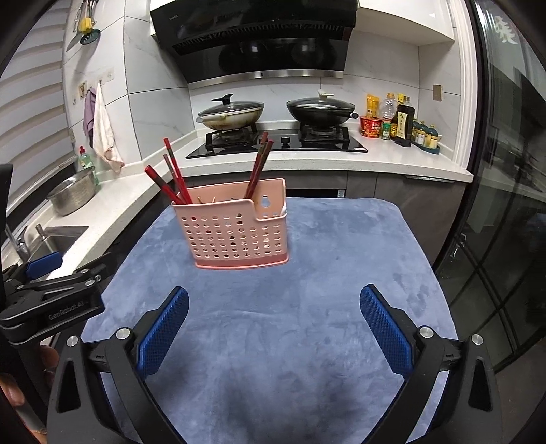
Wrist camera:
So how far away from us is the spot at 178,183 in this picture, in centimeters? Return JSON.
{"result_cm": 34.2}
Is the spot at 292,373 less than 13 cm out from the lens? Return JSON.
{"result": false}
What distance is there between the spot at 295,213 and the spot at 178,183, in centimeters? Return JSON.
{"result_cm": 28.9}
